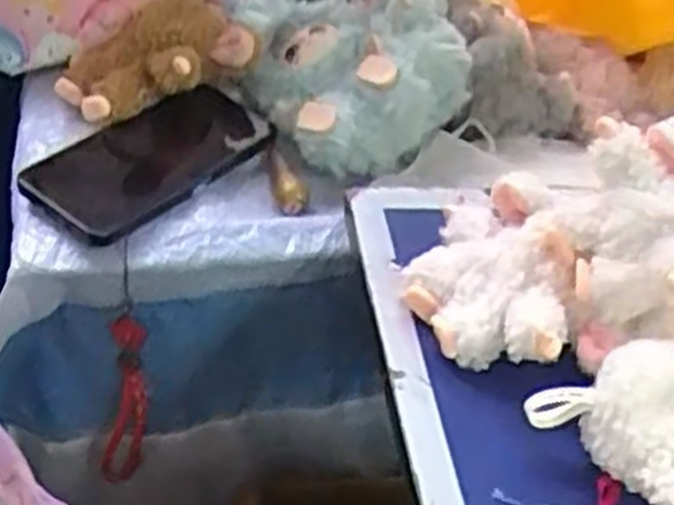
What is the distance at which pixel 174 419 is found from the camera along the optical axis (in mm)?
655

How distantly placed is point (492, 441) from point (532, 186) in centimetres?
13.9

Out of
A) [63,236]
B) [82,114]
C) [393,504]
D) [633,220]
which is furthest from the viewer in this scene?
[393,504]

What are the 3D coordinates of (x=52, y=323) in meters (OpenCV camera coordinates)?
(-0.175, 0.044, 0.584)

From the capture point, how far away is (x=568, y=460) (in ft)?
1.486

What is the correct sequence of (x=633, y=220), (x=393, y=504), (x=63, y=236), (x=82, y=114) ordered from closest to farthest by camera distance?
(x=633, y=220) → (x=63, y=236) → (x=82, y=114) → (x=393, y=504)

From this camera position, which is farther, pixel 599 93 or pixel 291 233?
pixel 599 93

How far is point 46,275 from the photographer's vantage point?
544mm

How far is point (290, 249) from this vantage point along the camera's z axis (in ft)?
1.894

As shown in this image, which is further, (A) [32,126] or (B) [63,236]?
(A) [32,126]

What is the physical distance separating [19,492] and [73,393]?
29.7 cm

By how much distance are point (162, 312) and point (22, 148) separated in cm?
14.7

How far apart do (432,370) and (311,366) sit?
6.37 inches

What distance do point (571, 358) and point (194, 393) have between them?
0.259 m

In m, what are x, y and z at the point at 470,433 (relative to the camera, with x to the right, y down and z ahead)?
(0.064, 0.087, 0.462)

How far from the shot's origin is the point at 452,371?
0.488 metres

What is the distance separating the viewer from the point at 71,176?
0.733 metres

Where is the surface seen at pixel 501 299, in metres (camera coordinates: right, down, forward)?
(0.083, 0.024, 0.486)

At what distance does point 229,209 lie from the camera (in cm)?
58.9

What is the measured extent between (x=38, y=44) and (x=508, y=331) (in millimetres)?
376

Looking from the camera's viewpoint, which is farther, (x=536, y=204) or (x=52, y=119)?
(x=52, y=119)

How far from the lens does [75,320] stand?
57.6 cm

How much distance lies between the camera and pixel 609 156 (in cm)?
48.5
